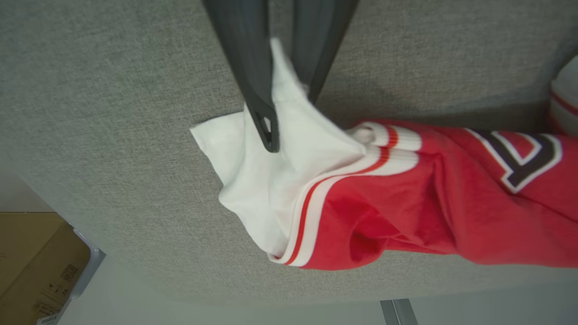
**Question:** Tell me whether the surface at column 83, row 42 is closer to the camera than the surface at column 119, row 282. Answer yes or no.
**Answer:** Yes

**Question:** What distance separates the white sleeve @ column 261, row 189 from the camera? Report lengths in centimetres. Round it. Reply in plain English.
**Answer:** The depth of the white sleeve @ column 261, row 189 is 13 centimeters.

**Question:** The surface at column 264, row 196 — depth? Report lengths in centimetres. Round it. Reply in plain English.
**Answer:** The depth of the surface at column 264, row 196 is 13 centimeters.

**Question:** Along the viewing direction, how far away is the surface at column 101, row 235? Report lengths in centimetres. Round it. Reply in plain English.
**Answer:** The image puts the surface at column 101, row 235 at a depth of 21 centimeters.

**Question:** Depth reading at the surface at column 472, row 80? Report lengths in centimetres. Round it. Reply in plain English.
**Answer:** From the viewpoint of this photo, the surface at column 472, row 80 is 11 centimeters away.

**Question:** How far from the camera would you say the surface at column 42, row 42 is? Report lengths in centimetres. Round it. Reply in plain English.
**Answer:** The image puts the surface at column 42, row 42 at a depth of 11 centimeters.

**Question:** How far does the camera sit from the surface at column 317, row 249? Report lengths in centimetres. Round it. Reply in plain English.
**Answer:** Along the camera's viewing axis, the surface at column 317, row 249 is 12 centimeters out.

